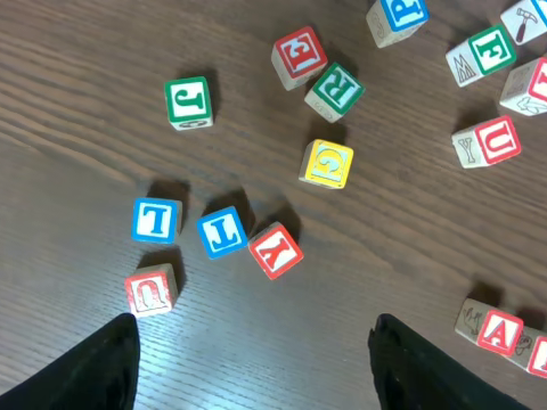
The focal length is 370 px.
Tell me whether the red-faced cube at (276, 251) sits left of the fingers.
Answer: no
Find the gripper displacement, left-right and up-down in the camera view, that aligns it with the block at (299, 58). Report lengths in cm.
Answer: 3.3 to the right, 5.0 up
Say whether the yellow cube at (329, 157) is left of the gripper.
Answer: no
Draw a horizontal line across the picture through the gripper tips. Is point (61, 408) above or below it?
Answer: below
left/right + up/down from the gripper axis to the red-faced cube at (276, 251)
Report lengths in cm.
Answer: 1.8 to the right, 7.6 down
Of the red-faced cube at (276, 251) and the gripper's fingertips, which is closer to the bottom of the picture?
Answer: the gripper's fingertips
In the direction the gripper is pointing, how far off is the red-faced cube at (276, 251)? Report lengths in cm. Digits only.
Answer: 15.5
